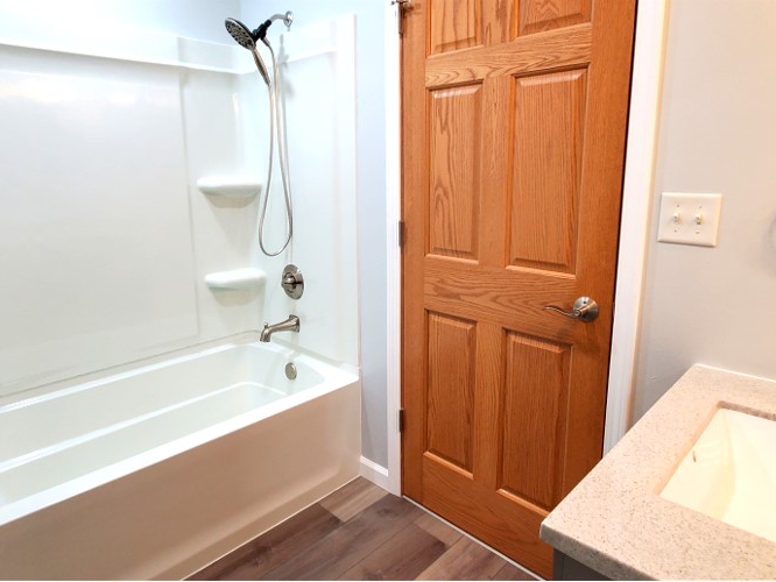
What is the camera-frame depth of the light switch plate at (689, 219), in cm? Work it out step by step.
Edges: (658, 219), (720, 219)
Real span across the line of sight: about 14.4 cm
Apparent span = 720 - 658 = 62 px
Focal length: about 510 px
Depth = focal length * real span / apparent span = 510 * 14.4 / 62 = 118.5 cm
